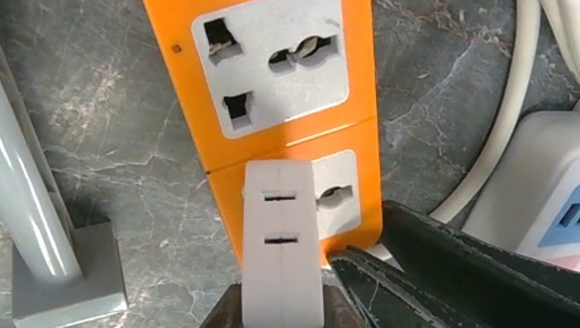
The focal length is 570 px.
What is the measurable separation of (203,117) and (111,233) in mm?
68

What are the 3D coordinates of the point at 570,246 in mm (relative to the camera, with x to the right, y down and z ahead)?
(117, 35, 236)

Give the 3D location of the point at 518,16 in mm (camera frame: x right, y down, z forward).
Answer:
(74, -47, 190)

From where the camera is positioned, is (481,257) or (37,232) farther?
(481,257)

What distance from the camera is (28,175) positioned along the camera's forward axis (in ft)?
0.46

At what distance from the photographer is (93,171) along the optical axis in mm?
175

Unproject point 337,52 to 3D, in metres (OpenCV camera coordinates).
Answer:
(0.011, -0.026, 0.140)

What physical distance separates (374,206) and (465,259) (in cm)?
3.4

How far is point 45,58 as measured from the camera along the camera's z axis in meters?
0.15

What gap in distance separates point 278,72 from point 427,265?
0.09 metres

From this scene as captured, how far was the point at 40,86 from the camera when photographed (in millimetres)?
154

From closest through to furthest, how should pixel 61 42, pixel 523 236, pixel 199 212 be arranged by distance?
pixel 61 42, pixel 199 212, pixel 523 236

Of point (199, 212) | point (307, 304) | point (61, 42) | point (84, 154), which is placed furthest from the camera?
point (199, 212)

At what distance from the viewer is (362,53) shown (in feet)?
0.47

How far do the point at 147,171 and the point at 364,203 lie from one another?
6.9 centimetres

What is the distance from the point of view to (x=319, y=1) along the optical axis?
12.9cm

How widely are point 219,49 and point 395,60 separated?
73 mm

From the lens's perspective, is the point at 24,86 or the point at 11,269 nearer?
the point at 24,86

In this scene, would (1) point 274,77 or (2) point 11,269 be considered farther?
(2) point 11,269

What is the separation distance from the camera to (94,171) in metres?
0.17

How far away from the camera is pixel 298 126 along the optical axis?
0.15 m

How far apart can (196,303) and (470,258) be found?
0.362 ft

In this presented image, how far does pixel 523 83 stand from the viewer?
206mm
